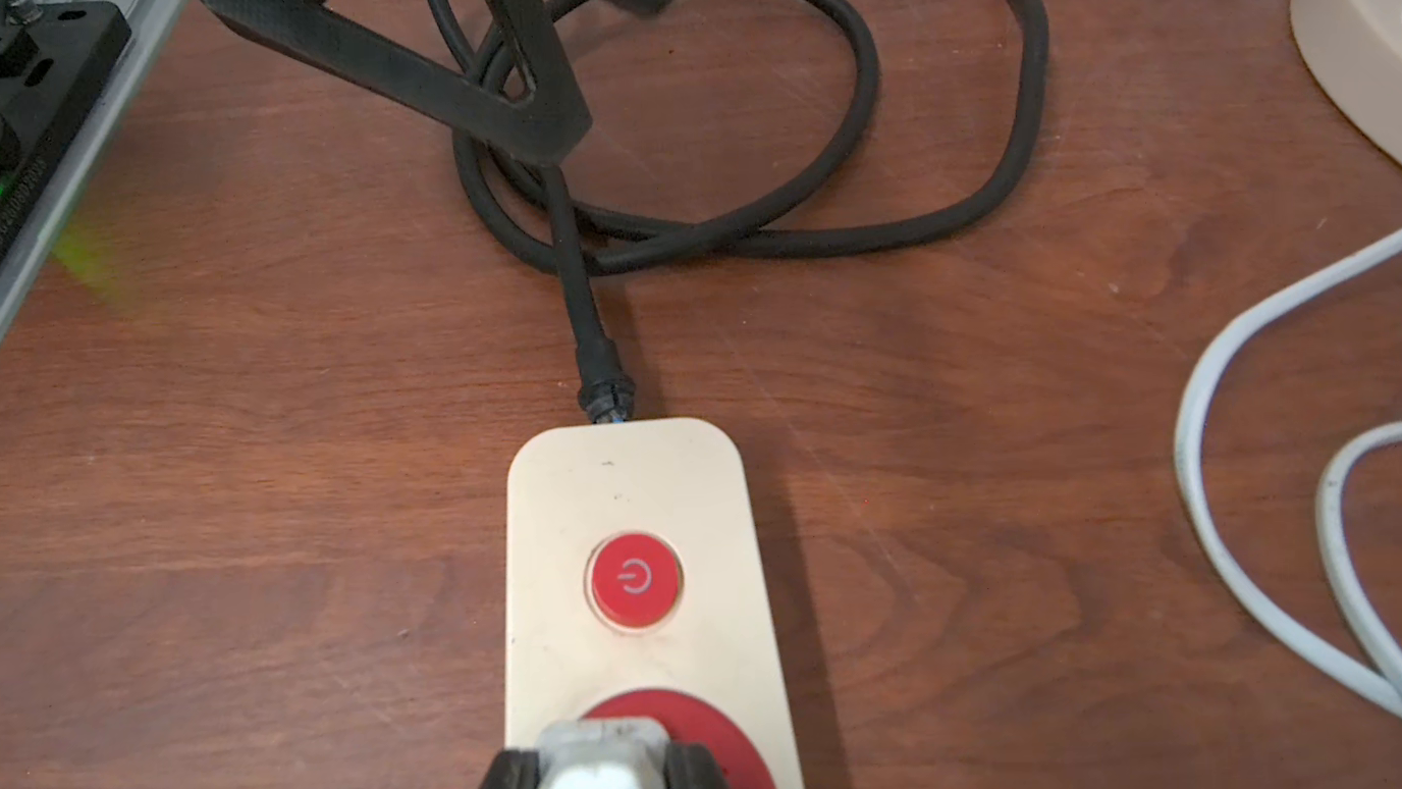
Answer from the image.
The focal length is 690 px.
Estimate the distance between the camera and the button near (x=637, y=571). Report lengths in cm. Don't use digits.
Twelve centimetres
